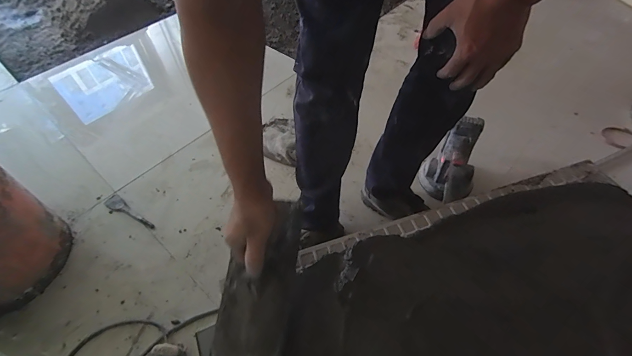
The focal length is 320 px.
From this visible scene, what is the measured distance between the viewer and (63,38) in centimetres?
145.7

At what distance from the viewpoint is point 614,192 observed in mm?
621

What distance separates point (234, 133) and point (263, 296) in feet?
0.82

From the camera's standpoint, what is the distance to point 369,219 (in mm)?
826

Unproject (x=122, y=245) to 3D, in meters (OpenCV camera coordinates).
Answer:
(-0.484, 0.170, 0.802)

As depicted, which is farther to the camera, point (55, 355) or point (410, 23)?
point (410, 23)

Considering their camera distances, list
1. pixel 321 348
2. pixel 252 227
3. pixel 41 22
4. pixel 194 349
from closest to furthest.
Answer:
pixel 252 227 → pixel 321 348 → pixel 194 349 → pixel 41 22

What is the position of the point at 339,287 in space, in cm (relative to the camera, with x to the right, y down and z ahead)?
(3.9, 17.8, 52.3)

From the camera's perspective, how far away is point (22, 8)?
5.556ft

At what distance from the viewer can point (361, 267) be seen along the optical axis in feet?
1.79

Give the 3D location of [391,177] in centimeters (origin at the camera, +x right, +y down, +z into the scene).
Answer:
(17.4, -0.1, 74.2)

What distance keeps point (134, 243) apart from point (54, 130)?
70.3cm

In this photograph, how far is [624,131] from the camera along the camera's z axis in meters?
0.96

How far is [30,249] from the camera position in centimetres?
69.4

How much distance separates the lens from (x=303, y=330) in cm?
48.2

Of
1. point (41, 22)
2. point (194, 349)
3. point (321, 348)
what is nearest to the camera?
point (321, 348)

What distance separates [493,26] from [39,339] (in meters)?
1.00

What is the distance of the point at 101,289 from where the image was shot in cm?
73.6

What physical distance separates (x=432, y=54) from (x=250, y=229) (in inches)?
15.41

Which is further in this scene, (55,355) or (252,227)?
(55,355)

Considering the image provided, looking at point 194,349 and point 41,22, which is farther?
point 41,22

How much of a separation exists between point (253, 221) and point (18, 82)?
1.44 metres

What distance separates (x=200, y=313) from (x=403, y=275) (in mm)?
445
